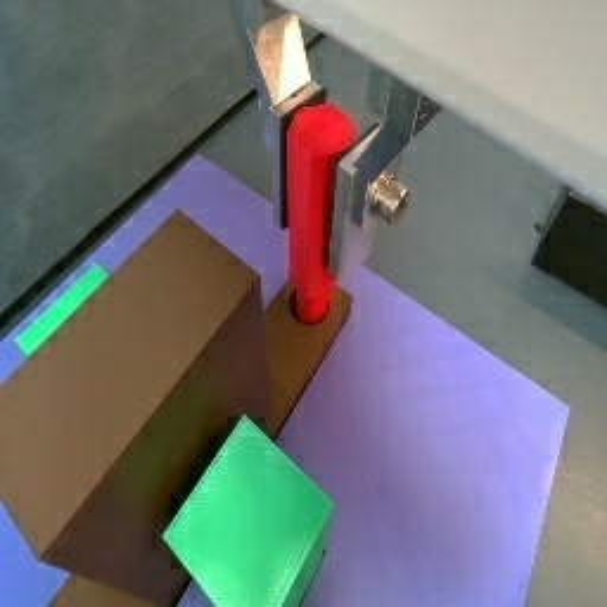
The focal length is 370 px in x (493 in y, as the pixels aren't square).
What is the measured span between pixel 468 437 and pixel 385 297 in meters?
0.06

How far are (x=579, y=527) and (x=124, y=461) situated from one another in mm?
221

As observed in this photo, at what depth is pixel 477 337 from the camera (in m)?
0.24

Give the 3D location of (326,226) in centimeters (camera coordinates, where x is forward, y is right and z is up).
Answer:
(13.8, 1.1, 2.2)

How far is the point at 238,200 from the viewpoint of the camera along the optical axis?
0.731 feet

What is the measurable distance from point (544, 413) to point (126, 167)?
303 mm

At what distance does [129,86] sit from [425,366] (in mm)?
277

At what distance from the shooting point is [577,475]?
0.20 metres

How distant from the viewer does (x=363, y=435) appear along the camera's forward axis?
15.6cm

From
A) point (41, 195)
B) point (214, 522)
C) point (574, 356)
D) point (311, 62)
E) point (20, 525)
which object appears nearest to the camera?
point (20, 525)

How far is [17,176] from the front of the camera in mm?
253

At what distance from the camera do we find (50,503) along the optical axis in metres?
0.07

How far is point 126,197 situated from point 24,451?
0.25 m

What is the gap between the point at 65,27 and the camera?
0.27 metres

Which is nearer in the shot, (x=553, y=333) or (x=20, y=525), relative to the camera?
(x=20, y=525)

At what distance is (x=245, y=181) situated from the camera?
31.3 centimetres

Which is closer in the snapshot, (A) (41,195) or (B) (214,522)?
(B) (214,522)

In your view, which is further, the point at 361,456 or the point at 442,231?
the point at 442,231

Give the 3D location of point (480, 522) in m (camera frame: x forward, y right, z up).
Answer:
(0.140, 0.070, -0.062)

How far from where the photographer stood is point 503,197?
300 mm

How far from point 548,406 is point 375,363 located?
76 mm

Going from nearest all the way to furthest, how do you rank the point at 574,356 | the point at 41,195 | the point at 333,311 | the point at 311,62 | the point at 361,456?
the point at 361,456 → the point at 333,311 → the point at 574,356 → the point at 41,195 → the point at 311,62

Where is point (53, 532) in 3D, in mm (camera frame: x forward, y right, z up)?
(68, -45, -31)
